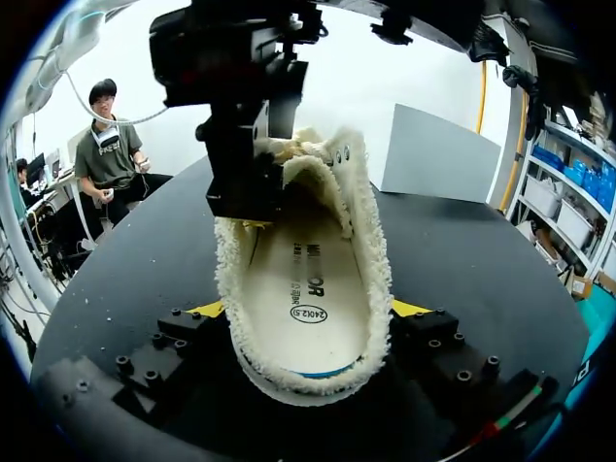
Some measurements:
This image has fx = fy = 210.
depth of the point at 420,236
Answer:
Maybe 20.3 centimeters.
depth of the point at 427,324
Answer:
Maybe 6.8 centimeters.
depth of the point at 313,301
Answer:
Maybe 9.5 centimeters.
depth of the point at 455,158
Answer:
Maybe 27.2 centimeters.
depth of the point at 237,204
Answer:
Maybe 8.7 centimeters.
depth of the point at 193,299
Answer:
Maybe 11.9 centimeters.
